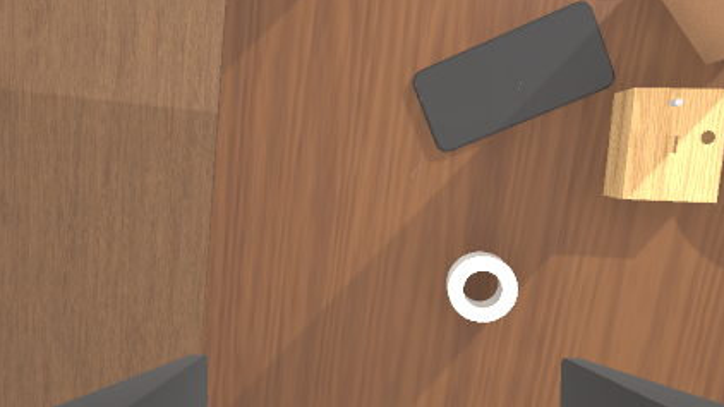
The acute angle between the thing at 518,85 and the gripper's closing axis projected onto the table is 23°.
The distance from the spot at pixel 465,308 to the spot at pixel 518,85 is 7.4 inches.
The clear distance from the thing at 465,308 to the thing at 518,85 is 3.5 inches.
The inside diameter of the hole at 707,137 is 0.4 inches.
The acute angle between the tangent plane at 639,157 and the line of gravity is 90°.
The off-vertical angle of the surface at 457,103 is 90°.
